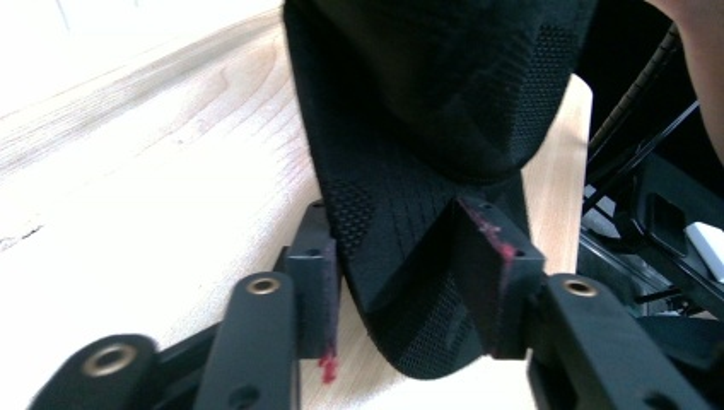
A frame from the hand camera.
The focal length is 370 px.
Operator: Tell which is farther away: the spot at [209, 60] or the spot at [480, 70].
[A] the spot at [209, 60]
[B] the spot at [480, 70]
Robot: [A]
Operator: How far away from the viewer does the spot at [125, 376] sit?
[A] 1.8 cm
[B] 5.1 cm
[C] 1.1 cm
[D] 3.1 cm
Robot: [B]
Operator: depth from camera for the spot at [489, 318]
[A] 8.2 cm
[B] 16.9 cm
Robot: [A]
